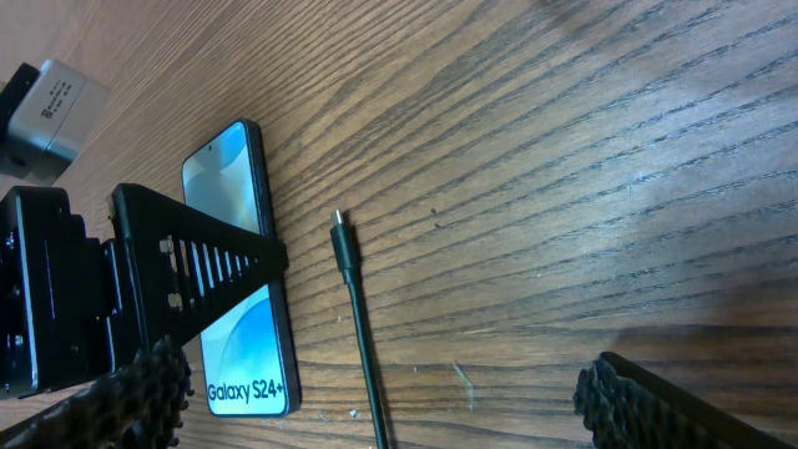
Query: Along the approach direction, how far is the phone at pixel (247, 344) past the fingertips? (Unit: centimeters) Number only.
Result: 9.3
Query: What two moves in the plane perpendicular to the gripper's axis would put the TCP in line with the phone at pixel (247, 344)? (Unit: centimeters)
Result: left by 7.8 and down by 7.5
